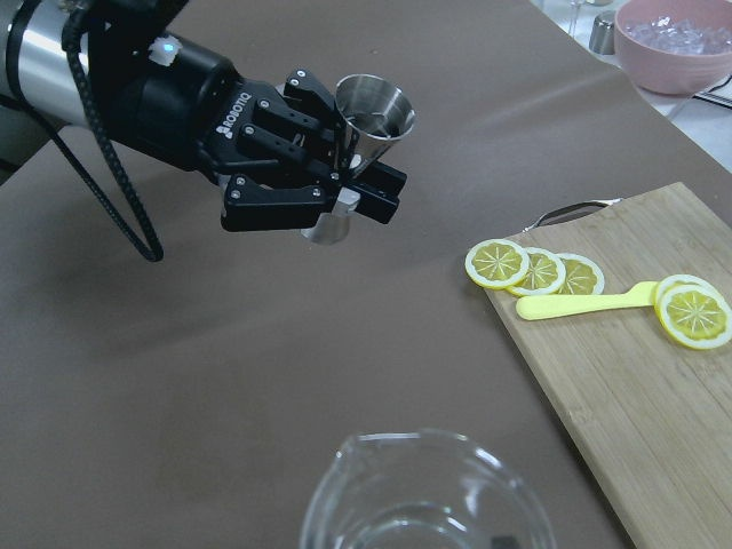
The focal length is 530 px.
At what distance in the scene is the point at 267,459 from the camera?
1.381 feet

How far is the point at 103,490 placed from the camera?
0.417 meters

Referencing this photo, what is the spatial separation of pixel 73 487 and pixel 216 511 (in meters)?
0.123

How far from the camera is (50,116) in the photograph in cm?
33.1

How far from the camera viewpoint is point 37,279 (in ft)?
1.859

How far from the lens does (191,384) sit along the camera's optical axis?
1.539ft

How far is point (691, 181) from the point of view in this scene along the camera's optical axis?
1.847 feet

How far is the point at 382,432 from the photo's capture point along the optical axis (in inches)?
16.74

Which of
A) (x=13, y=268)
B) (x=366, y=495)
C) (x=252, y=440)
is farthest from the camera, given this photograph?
(x=13, y=268)

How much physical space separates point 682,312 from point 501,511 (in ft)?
0.724

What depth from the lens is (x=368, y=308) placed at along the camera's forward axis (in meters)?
0.503

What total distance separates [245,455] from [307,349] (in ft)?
0.344

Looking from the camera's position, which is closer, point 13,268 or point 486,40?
point 13,268

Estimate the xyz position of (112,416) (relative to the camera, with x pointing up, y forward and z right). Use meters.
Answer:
(-0.125, 0.457, -0.220)

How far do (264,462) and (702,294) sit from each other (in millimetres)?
386

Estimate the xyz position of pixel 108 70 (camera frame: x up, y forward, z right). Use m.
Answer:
(0.116, 0.301, -0.148)

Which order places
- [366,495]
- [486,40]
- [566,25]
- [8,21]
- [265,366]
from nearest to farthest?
[8,21] < [366,495] < [265,366] < [486,40] < [566,25]

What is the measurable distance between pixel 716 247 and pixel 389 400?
0.333 meters

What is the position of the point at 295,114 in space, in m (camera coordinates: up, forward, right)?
(0.103, 0.343, -0.047)

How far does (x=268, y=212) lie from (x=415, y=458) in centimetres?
22.2

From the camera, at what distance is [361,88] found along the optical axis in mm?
326

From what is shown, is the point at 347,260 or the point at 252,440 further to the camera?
the point at 347,260

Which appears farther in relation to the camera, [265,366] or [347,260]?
[347,260]
